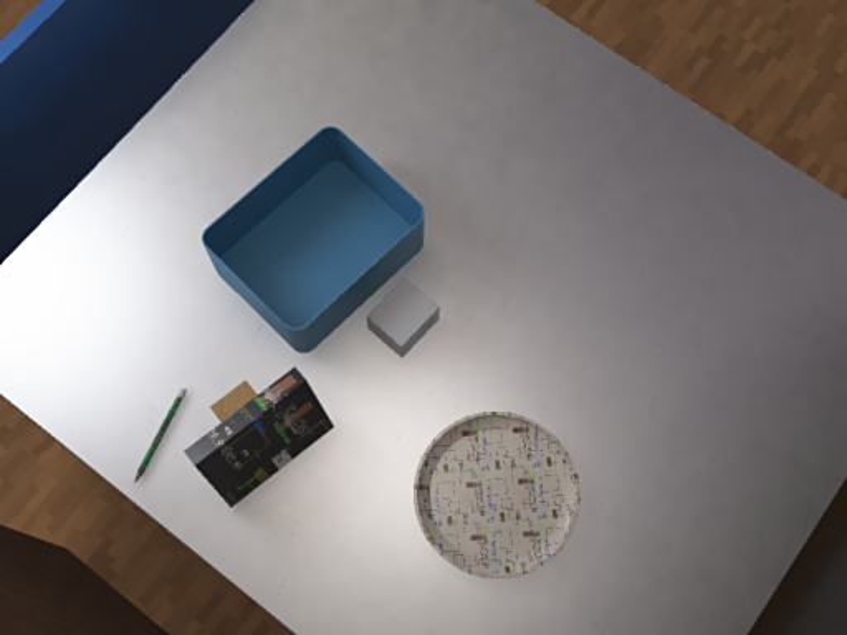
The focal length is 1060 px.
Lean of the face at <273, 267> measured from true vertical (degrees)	90
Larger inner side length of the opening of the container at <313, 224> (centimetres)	19.7
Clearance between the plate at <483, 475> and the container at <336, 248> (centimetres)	16.9
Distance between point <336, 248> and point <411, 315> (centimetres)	13.5
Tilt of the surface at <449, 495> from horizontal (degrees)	0
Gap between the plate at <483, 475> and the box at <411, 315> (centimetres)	9.4
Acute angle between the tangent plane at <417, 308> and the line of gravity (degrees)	90
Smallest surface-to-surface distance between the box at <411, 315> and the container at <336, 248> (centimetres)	2.2
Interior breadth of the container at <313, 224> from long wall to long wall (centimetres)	15.5
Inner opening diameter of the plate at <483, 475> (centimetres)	17.1
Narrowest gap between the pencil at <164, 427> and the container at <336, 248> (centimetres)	11.6
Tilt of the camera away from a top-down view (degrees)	19
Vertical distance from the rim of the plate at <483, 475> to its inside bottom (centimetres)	1.0
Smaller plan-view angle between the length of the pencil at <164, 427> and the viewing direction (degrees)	22
